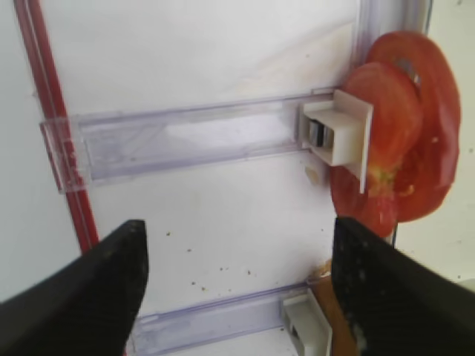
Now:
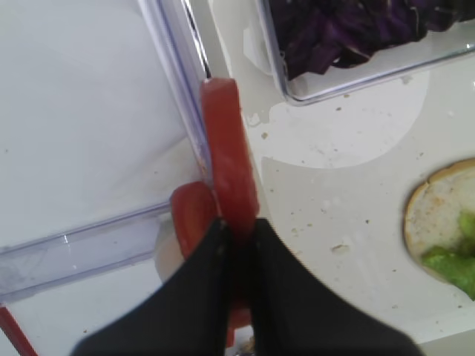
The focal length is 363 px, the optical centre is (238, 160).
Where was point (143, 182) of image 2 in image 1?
[292, 66]
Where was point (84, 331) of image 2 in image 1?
[168, 232]
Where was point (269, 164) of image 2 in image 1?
hidden
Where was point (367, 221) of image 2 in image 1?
[470, 149]
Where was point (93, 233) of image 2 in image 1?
[221, 116]
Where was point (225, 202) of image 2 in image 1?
moved
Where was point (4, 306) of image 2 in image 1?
[84, 189]
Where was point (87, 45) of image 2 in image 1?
out of view
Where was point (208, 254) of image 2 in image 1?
on the gripper
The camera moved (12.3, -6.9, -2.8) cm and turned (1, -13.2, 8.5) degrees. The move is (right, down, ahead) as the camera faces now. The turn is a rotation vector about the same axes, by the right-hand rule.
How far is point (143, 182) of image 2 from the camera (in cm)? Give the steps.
In image 1: (292, 66)
Lens distortion: small
Without the rotation = (292, 66) rotated by (-1, 13.2, -8.5) degrees = (366, 54)
Parallax in x = 366 - 143 = 223 px
Pixels from centre = 366 - 238 = 128 px
Depth = (focal length · move right - pixels from centre · move ahead) / parallax = (363 · 12.3 - 128 · (-2.8)) / 223 = (4464.9 - (-358.4)) / 223 = 4823.3 / 223 = 21.6 cm
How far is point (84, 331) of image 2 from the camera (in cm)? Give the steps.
In image 1: (168, 232)
Lens distortion: small
Without the rotation = (168, 232) rotated by (-1, 13.2, -8.5) degrees = (264, 241)
Parallax in x = 264 - 84 = 180 px
Pixels from centre = 264 - 238 = 26 px
Depth = (focal length · move right - pixels from centre · move ahead) / parallax = (363 · 12.3 - 26 · (-2.8)) / 180 = (4464.9 - (-72.8)) / 180 = 4537.7 / 180 = 25.2 cm
